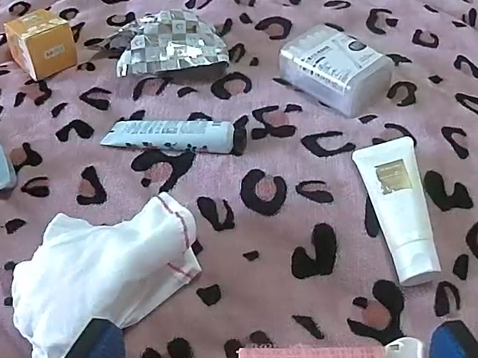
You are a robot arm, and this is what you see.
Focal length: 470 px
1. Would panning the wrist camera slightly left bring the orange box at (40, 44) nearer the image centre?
yes
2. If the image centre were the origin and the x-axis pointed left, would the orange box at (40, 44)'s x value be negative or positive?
positive
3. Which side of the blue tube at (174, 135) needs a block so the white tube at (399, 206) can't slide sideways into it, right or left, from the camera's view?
right
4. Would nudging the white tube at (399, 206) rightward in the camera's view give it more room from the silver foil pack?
yes
